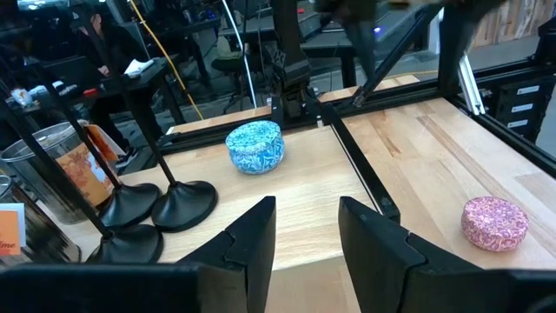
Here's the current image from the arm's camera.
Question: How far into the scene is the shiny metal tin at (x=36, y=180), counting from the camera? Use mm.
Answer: Close to 280 millimeters.

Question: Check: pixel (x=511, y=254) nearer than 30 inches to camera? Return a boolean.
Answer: true

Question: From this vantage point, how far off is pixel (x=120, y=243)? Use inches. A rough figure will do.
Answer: Estimated at 9 inches.

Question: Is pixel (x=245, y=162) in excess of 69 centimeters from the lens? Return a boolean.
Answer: false

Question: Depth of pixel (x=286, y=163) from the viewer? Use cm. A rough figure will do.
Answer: Estimated at 33 centimeters.

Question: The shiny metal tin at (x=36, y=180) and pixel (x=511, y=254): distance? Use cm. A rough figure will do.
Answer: My estimate is 54 centimeters.

